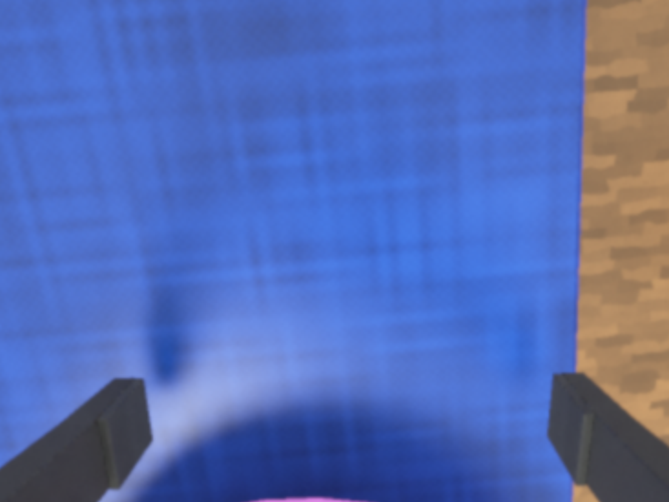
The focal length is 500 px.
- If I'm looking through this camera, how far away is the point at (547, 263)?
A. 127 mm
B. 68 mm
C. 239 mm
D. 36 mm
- A
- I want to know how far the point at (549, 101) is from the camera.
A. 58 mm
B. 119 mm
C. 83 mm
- B
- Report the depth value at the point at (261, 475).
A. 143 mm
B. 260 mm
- A
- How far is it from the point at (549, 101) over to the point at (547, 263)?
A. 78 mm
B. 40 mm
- B
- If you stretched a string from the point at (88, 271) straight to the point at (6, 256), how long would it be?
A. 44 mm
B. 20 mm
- B
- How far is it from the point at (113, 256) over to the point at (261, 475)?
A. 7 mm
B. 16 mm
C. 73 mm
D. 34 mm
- C
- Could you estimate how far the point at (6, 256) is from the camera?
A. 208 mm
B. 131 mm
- B
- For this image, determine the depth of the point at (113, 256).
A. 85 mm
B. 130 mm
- B
